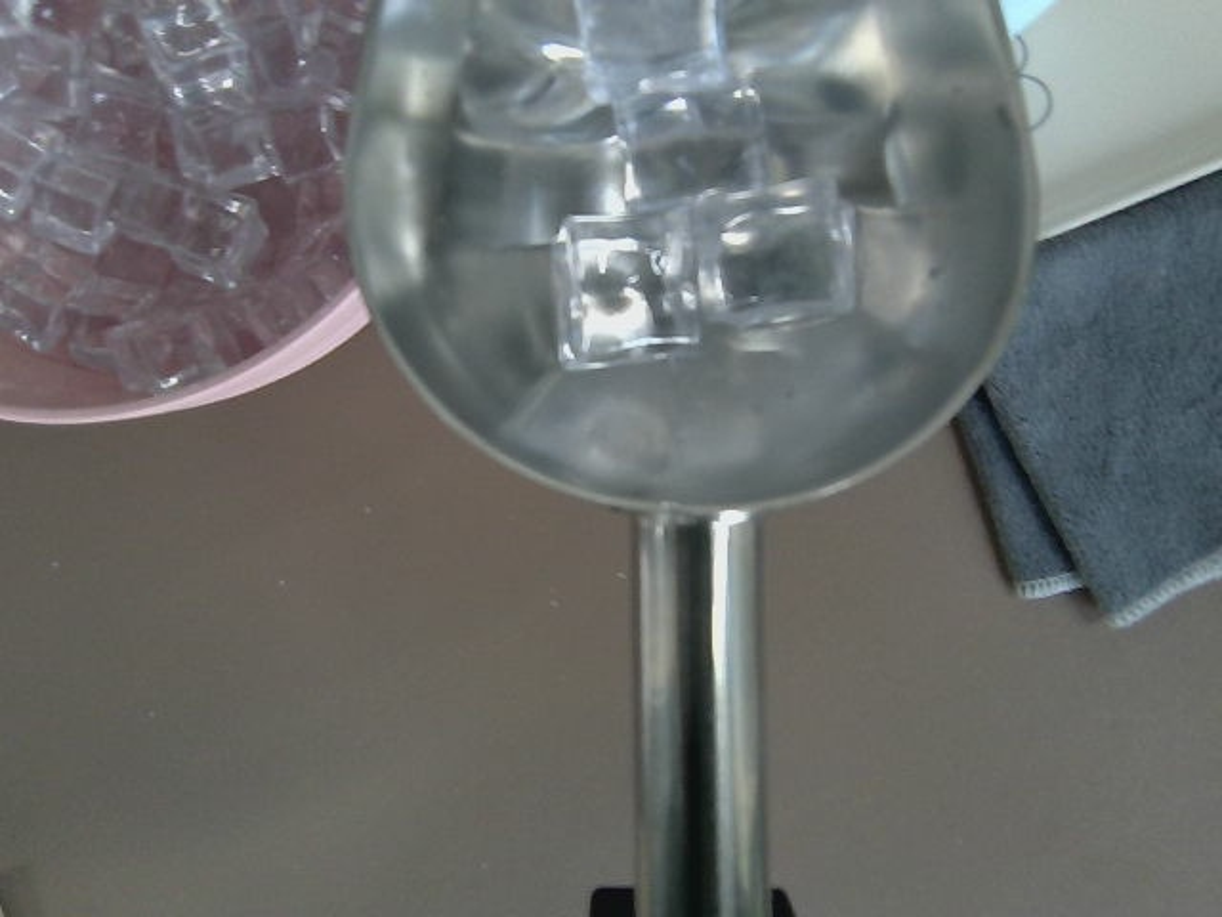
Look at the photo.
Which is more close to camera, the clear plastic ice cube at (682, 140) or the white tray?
Looks like the clear plastic ice cube.

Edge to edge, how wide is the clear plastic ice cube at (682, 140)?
Something like 2.2 cm.

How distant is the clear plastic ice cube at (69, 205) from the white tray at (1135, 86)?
About 35.5 cm, straight-line.

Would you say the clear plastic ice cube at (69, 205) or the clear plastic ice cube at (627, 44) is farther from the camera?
The clear plastic ice cube at (69, 205) is the farther one.

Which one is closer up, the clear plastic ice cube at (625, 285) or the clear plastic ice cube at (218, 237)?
That would be the clear plastic ice cube at (625, 285).

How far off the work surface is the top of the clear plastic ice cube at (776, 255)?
Its top is 16.7 cm up.

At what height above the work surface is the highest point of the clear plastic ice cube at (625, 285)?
It reaches 16.8 cm.

